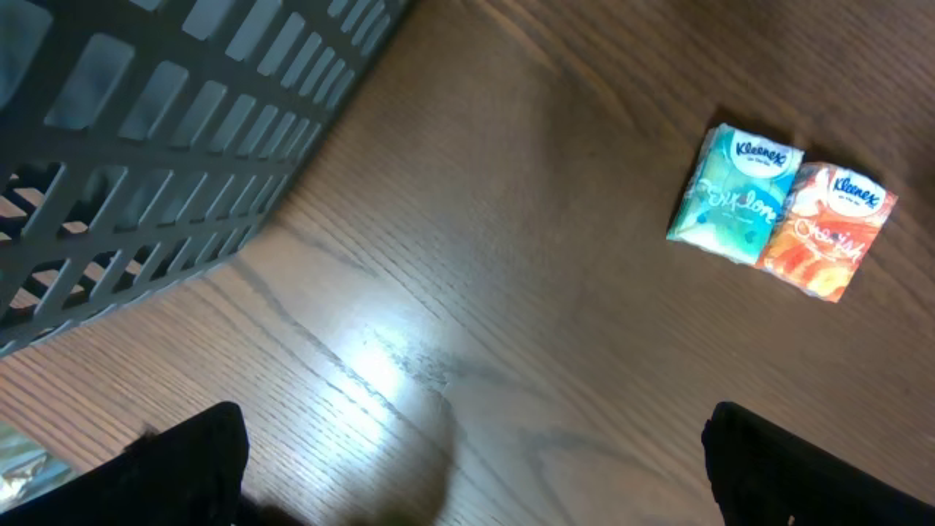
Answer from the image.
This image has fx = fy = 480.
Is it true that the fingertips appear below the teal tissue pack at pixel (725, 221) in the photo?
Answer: yes
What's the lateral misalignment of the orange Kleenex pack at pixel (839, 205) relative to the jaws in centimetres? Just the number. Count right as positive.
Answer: 21.9
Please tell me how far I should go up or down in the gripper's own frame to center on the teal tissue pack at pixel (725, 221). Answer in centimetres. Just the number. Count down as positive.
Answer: 2.9
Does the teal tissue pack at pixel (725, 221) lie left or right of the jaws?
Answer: right
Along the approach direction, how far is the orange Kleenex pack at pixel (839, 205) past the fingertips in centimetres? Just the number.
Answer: 19.5
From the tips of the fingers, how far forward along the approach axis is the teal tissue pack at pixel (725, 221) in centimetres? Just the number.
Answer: 19.6
